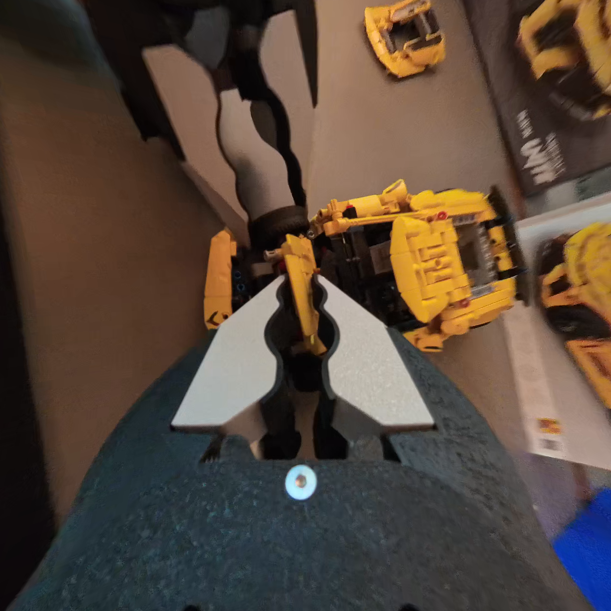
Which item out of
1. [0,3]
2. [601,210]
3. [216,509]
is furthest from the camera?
[601,210]

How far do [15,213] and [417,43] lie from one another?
0.382 m

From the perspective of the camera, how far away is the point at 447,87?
1.010 feet

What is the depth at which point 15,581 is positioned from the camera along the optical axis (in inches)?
4.75

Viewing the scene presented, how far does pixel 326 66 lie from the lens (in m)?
0.239

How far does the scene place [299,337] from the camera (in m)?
0.158

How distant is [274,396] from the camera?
7.1cm

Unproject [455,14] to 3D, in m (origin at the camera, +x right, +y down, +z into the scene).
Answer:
(0.191, -0.371, 0.327)

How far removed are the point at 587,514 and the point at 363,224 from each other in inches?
18.35

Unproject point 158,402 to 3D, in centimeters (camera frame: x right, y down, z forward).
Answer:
(-4.0, 2.6, 6.9)

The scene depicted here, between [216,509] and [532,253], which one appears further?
[532,253]

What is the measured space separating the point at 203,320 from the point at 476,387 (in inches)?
11.22

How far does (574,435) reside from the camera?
274 mm

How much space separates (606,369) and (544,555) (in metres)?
0.324

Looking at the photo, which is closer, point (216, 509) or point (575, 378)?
point (216, 509)

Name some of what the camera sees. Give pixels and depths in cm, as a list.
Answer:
- car [430,264]: 16.7 cm
- long yellow panel [302,297]: 13.1 cm
- yellow sub-assembly [405,39]: 28.2 cm
- dark printed box [545,115]: 30.5 cm
- booklet [562,347]: 27.1 cm

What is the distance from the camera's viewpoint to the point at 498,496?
0.167 ft

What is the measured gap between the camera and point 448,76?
0.310 m
